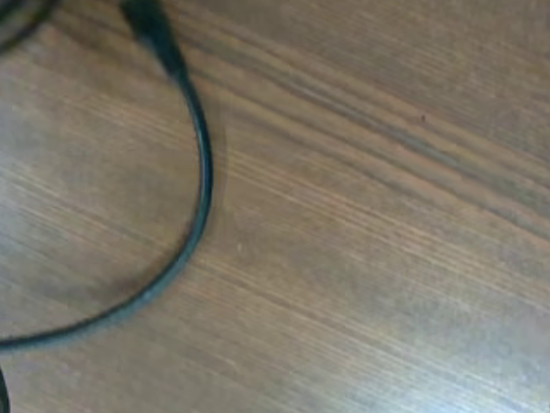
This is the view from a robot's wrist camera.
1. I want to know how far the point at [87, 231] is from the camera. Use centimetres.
about 26.2 cm
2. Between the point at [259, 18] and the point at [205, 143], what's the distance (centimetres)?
about 6.1 cm
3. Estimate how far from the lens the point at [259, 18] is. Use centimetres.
about 24.8 cm
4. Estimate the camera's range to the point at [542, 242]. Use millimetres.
about 245 mm
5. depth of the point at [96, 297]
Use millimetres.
about 264 mm
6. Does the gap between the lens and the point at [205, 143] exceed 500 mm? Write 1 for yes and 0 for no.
0
